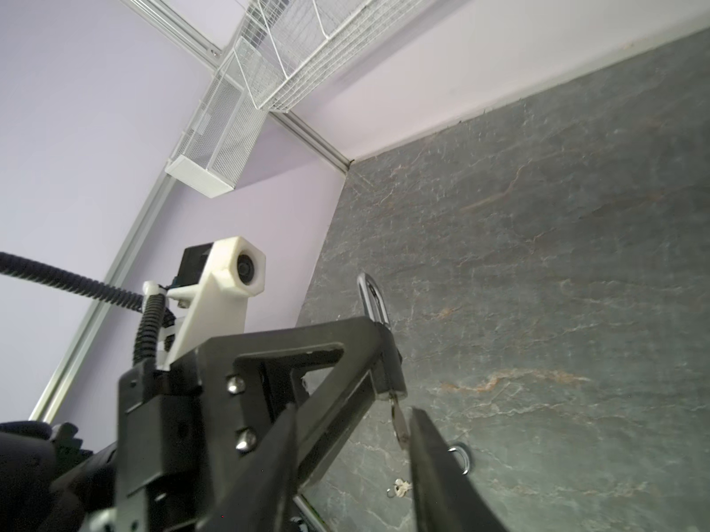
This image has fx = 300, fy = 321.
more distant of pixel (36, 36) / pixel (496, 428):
pixel (36, 36)
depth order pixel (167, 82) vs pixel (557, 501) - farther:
pixel (167, 82)
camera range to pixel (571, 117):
427 mm
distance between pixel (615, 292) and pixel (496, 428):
192 mm
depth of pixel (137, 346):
152 mm
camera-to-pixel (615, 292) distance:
321 mm
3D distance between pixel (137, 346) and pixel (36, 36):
693 mm
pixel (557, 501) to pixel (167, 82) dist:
889 mm
